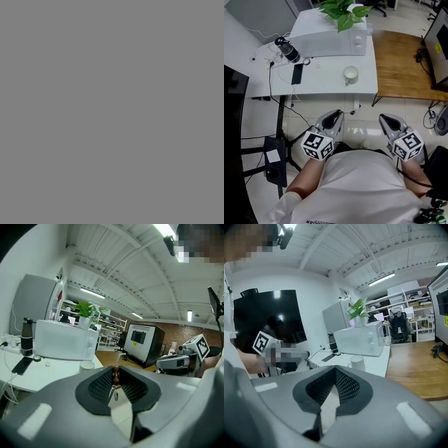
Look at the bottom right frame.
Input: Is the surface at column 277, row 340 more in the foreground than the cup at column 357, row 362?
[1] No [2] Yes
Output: [2] Yes
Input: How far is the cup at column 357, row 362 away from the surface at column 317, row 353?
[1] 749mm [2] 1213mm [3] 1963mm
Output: [1] 749mm
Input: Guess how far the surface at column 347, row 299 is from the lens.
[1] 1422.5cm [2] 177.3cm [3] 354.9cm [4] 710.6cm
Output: [2] 177.3cm
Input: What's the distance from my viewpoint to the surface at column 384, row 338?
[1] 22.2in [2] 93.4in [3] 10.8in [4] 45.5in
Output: [1] 22.2in
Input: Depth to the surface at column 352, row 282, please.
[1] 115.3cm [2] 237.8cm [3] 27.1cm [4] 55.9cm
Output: [2] 237.8cm
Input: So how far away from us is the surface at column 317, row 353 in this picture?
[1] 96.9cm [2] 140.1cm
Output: [1] 96.9cm
